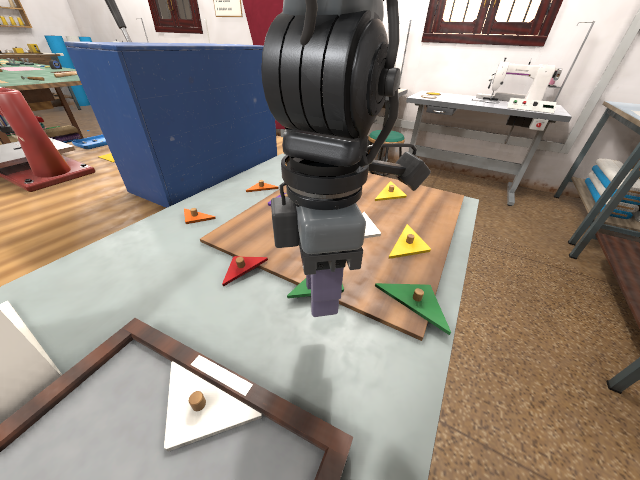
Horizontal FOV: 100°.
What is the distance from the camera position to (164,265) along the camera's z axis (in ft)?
1.420

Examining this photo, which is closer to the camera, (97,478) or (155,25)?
(97,478)

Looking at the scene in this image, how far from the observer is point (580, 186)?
2.282 m

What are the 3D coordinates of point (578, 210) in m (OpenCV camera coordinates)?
(2.279, -0.260, 2.394)

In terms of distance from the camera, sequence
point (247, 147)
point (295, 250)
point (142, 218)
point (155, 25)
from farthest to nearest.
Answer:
point (155, 25), point (247, 147), point (142, 218), point (295, 250)

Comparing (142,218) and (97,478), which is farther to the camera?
(142,218)

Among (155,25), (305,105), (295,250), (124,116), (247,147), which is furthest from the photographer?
(155,25)

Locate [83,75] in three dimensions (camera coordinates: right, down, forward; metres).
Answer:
(-0.447, -0.311, 0.513)

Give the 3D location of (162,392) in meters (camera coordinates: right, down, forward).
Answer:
(-0.154, 0.150, 0.266)

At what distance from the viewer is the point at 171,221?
53.5 cm

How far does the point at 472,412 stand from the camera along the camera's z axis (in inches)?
41.23

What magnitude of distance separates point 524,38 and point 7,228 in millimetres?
3276

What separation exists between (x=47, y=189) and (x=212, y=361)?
0.720m

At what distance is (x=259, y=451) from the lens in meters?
0.231

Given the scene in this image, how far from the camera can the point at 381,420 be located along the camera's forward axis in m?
0.265

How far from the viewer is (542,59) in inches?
88.46

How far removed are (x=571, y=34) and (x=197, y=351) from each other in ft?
10.646

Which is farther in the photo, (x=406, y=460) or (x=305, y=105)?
(x=406, y=460)

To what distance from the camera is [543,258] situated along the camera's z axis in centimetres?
183.0

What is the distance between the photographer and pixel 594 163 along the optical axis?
7.915 ft

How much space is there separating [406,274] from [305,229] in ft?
0.903

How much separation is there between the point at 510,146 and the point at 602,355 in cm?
207.8

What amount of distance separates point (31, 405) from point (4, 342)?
6.3 cm
